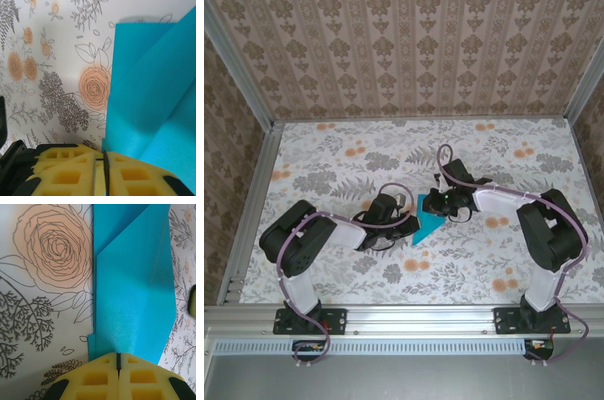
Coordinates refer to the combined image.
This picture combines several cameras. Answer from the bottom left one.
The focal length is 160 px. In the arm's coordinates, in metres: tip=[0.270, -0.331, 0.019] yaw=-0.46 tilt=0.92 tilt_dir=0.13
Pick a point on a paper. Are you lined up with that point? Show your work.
Paper: at (134, 294)
Going straight down, the gripper lands at: (110, 358)
Gap right in the image ≈ 0.014 m
Gap up in the image ≈ 0.040 m
Image right, in the arm's axes = (cos(yaw), sin(yaw)) = (cos(-0.46), sin(-0.46)) = (0.896, -0.444)
Image up, in the arm's axes = (-sin(yaw), cos(yaw)) = (0.444, 0.896)
Move = gap right × image right + gap up × image up = 0.014 × (0.896, -0.444) + 0.040 × (0.444, 0.896) = (0.030, 0.030) m
Target = tip + move = (0.270, -0.331) + (0.030, 0.030) = (0.300, -0.301) m
Length of the move = √(0.030² + 0.030²) = 0.042 m
Lined up (within 0.02 m)? 0.042 ≥ 0.02, so no
